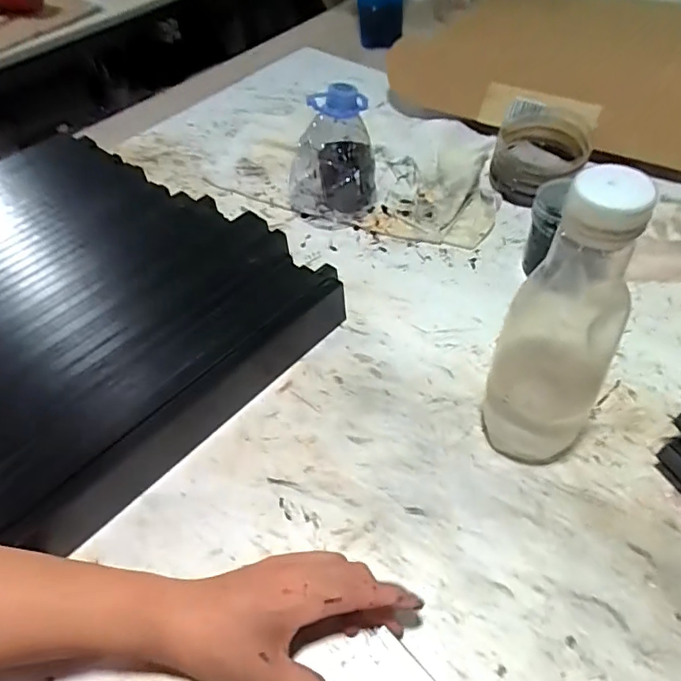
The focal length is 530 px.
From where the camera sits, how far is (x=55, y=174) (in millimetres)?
695

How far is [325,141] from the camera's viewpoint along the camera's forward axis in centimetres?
61.0

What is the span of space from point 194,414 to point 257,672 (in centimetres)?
19.0

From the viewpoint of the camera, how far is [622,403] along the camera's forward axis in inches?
17.39

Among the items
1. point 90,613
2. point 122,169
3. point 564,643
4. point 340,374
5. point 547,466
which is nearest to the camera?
point 90,613

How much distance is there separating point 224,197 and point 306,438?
38.7 cm

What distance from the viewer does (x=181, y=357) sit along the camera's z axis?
45.4cm

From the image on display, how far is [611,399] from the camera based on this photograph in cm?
44.5

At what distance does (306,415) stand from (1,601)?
0.799 feet

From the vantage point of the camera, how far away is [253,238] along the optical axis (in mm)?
546

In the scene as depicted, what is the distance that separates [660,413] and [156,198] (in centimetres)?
56.0

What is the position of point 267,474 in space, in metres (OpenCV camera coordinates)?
(-0.058, 0.107, 0.423)

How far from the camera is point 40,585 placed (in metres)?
0.295

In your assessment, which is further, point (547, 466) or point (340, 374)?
point (340, 374)

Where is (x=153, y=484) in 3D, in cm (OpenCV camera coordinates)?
(-15.0, 11.6, 42.6)

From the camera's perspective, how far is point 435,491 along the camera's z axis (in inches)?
15.80

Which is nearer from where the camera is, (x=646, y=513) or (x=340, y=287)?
(x=646, y=513)

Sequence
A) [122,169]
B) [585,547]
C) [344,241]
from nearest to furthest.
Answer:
1. [585,547]
2. [344,241]
3. [122,169]

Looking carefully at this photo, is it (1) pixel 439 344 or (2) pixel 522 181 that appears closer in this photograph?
(1) pixel 439 344

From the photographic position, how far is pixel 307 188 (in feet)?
2.142

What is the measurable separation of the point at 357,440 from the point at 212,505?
0.125 metres

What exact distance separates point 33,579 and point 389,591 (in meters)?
0.202

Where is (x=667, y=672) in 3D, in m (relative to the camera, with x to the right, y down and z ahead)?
(0.198, 0.201, 0.321)
